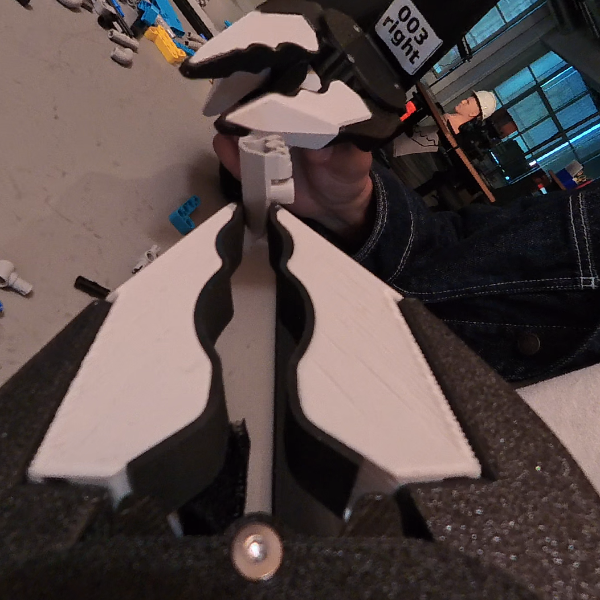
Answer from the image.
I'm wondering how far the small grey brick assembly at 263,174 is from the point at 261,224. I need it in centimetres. 1.7
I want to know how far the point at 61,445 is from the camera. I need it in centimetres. 6.6
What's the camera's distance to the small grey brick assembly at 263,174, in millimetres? 124
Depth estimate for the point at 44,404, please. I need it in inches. 2.8
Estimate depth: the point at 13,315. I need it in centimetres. 17.1
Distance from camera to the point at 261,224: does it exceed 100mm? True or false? true
